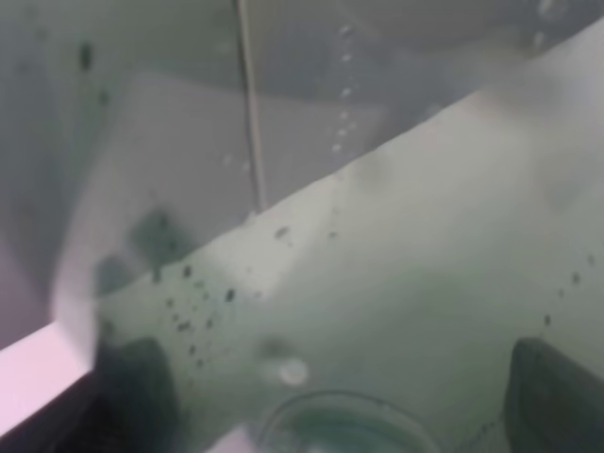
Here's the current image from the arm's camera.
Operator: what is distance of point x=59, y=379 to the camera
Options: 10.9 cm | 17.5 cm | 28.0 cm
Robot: 17.5 cm
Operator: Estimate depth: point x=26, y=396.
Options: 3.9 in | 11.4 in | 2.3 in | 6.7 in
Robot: 6.7 in
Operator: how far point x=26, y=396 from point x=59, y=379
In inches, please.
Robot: 0.4 in
